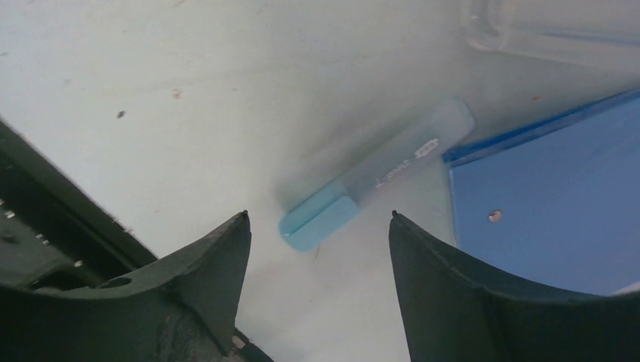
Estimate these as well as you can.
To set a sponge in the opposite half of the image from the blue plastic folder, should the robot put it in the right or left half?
left
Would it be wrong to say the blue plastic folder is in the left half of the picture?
yes
